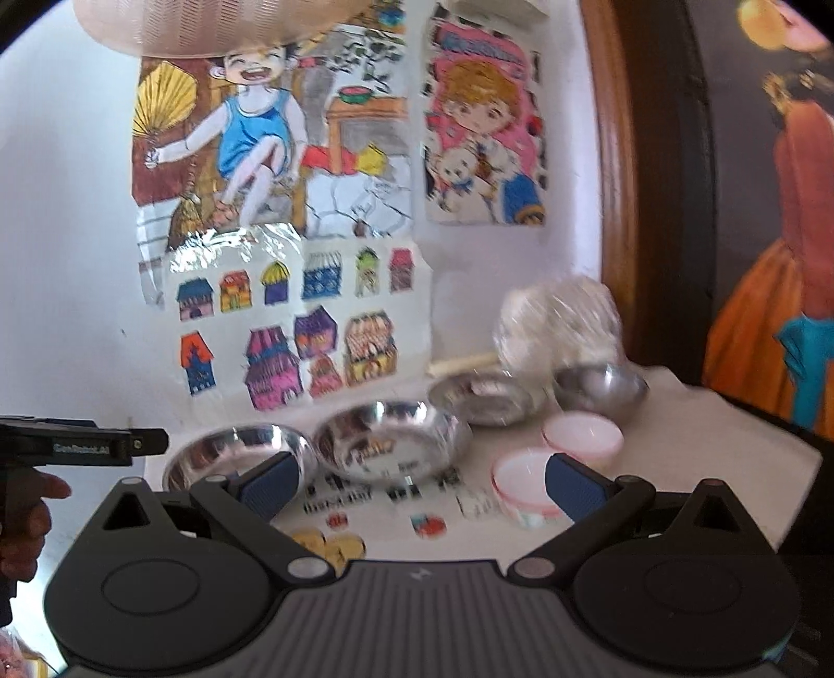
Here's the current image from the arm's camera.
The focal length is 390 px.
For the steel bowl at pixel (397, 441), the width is 17 cm.
